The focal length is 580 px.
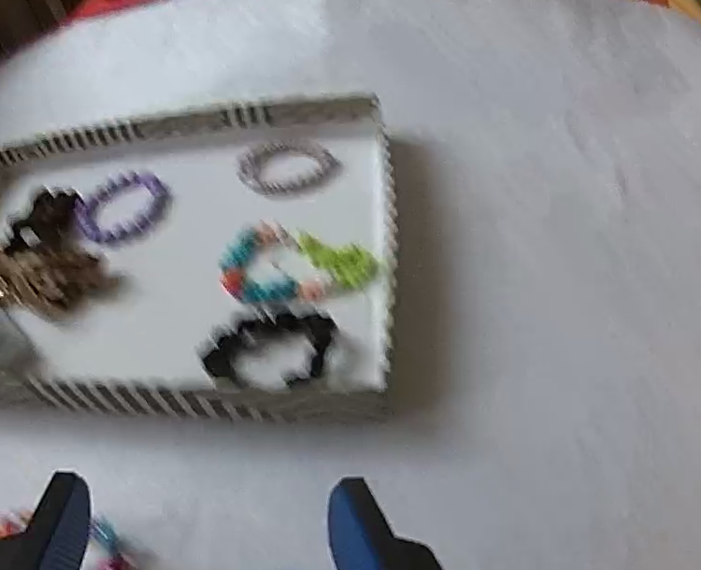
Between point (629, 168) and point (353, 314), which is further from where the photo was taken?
point (629, 168)

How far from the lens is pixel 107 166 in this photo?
1.370 ft

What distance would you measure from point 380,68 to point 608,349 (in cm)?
26.5

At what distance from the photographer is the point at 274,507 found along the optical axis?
243 millimetres

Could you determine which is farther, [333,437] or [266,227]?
[266,227]

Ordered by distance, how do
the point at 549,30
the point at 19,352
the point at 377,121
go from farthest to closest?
1. the point at 549,30
2. the point at 377,121
3. the point at 19,352

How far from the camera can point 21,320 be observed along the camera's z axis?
0.323 meters

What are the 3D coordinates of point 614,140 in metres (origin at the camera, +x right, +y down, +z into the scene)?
(0.198, -0.106, 0.380)

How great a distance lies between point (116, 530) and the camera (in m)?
0.236

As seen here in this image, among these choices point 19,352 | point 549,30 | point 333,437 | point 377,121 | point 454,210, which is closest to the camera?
point 333,437

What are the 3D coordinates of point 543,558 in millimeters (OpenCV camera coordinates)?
(91, 113, 221)

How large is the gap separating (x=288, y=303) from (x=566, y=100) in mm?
266

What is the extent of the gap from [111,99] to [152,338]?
271mm

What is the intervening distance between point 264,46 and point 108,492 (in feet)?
1.197

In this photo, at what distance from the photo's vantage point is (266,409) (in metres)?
0.258

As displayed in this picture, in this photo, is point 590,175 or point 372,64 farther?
point 372,64

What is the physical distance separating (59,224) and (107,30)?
25.6 cm

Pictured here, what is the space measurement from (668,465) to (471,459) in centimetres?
10.4

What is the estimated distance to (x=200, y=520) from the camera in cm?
24.0

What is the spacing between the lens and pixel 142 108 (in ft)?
1.479

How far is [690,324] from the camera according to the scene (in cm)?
29.0

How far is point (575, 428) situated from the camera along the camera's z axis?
25.9 centimetres

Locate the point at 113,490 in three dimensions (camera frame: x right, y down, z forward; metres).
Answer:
(-0.114, 0.101, 0.250)
